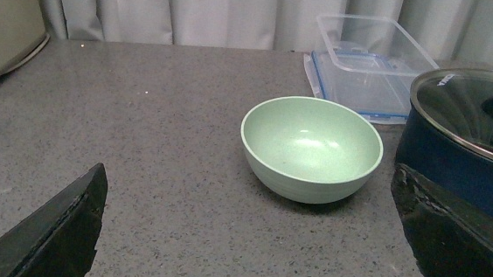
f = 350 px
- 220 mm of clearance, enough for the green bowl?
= Yes
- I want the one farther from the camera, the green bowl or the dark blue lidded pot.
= green bowl
